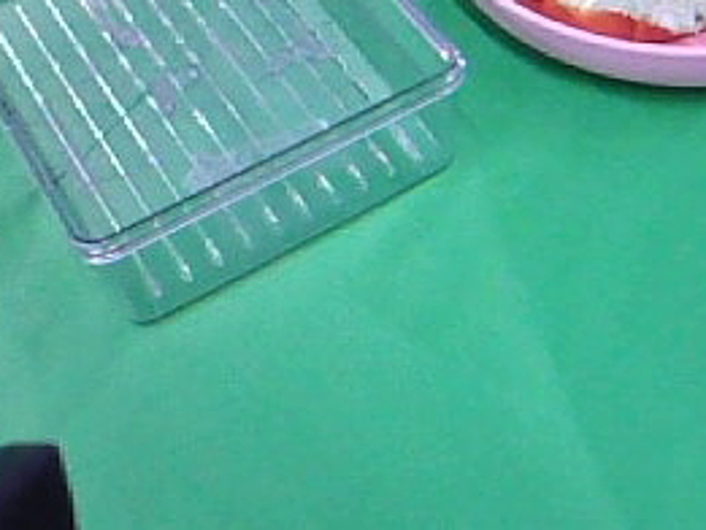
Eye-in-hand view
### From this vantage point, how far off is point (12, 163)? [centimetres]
49.0

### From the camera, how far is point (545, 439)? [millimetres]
397

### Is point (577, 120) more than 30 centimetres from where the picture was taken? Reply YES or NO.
YES.

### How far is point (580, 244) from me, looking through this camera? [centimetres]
43.7

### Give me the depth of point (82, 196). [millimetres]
476

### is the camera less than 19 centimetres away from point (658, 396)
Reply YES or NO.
NO.

